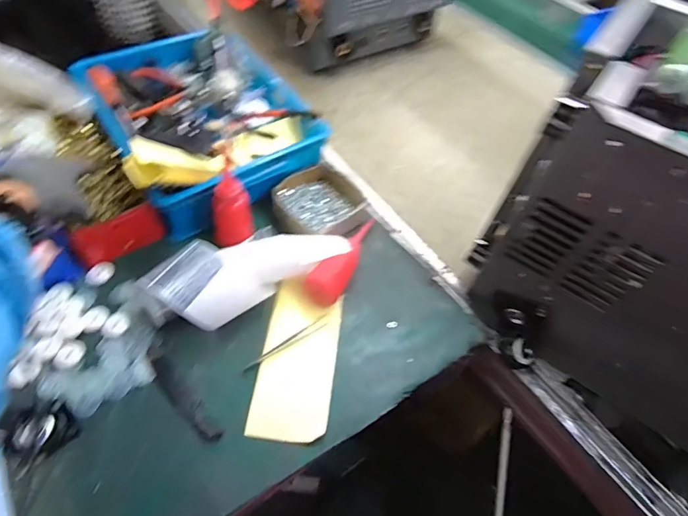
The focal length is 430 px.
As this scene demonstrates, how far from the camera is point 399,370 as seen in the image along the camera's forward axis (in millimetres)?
515

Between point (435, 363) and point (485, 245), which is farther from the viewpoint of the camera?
point (485, 245)

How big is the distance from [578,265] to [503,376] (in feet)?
0.606

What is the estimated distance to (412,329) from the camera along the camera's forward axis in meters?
0.550

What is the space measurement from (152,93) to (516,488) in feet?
4.181

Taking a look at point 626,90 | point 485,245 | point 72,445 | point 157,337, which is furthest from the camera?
point 485,245

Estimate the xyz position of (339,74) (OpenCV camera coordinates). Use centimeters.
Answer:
(-1.0, -39.7, 92.1)

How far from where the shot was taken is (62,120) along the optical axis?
2.059ft

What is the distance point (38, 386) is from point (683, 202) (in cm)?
66.2

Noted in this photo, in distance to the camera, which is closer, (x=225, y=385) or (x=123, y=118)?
(x=225, y=385)

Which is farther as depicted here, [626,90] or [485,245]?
[485,245]

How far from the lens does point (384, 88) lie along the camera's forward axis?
0.911 metres

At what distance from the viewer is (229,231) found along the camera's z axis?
0.585m

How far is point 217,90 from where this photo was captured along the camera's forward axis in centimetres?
67.2

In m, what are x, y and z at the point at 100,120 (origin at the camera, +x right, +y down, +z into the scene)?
(-0.366, -0.207, 0.631)

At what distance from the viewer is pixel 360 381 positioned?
506mm

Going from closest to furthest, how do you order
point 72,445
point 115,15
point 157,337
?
point 72,445
point 157,337
point 115,15

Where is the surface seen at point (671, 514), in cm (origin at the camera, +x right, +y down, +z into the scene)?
(36.8, 28.8, 49.0)

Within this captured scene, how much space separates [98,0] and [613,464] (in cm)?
138.3

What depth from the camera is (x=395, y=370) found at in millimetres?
516

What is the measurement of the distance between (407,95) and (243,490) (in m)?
0.785

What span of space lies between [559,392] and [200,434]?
0.454 meters

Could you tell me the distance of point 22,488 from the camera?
15.88 inches
